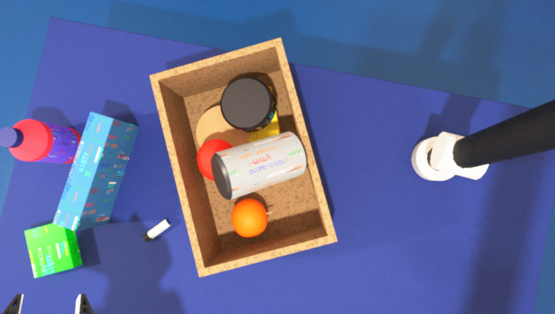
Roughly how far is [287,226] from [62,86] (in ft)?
1.581

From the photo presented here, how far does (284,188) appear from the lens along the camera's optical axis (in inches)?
24.83

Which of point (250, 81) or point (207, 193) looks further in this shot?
point (207, 193)

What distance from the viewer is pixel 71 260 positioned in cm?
62.3

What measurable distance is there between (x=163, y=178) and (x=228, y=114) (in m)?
0.180

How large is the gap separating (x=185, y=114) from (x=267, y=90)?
16.5 cm

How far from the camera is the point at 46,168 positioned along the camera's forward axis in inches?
26.13

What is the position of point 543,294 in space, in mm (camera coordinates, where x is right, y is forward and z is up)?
(889, 1225, -458)

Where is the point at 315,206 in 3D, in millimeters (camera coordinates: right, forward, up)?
(64, 626, -84)

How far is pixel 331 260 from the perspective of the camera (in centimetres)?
62.1

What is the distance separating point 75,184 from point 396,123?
52.7cm

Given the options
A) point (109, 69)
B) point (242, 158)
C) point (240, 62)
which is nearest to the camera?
point (242, 158)

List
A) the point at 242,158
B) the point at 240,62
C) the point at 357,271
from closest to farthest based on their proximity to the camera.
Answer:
the point at 242,158, the point at 240,62, the point at 357,271

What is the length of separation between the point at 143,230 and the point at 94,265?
0.351 feet

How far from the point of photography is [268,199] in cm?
63.1

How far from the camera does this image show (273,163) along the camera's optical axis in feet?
1.589

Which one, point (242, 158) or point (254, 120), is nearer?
point (242, 158)

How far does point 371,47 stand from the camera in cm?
131.2

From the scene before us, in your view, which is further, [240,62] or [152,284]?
[152,284]

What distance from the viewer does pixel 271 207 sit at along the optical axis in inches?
24.81

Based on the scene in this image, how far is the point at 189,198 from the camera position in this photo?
1.746ft

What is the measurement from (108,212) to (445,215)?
0.577 meters

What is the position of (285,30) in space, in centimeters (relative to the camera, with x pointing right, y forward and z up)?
(3.0, 133.6, 46.2)
